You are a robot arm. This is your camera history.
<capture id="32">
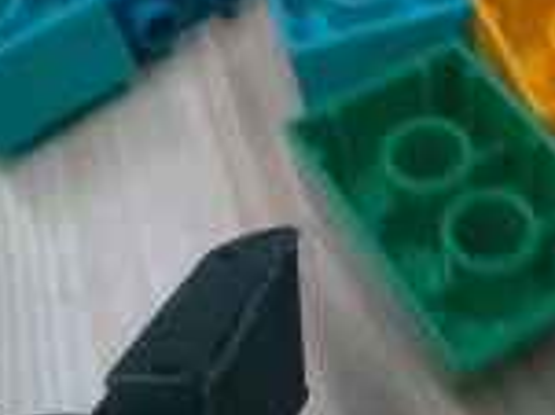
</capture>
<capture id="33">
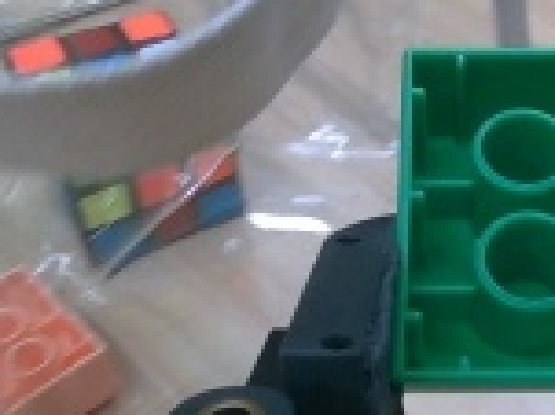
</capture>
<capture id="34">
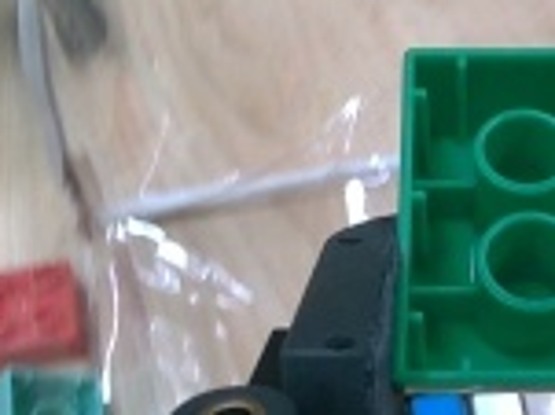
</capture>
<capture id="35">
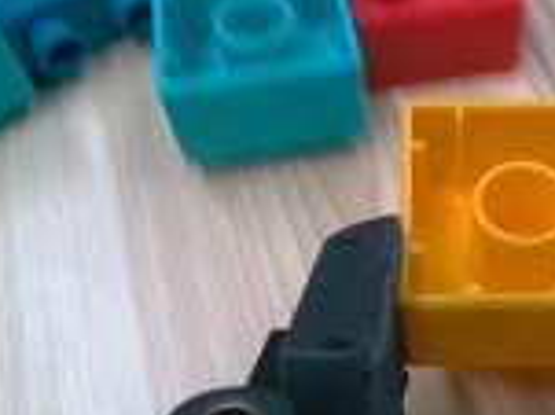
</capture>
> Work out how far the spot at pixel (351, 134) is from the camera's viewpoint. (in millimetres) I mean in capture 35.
The camera is 140 mm from the spot at pixel (351, 134).
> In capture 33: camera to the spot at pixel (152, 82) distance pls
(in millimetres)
That's 107 mm.
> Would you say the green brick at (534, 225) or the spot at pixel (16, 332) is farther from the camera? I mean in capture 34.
The farther one is the spot at pixel (16, 332).
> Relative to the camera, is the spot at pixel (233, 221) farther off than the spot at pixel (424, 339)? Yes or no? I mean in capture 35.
yes
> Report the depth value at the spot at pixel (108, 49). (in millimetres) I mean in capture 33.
Roughly 286 mm.
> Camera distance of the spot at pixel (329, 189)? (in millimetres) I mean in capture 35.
142 mm.
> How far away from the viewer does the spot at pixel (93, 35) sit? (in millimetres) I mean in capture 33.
The camera is 293 mm from the spot at pixel (93, 35).
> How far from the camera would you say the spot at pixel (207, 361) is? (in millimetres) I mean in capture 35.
127 mm, roughly.
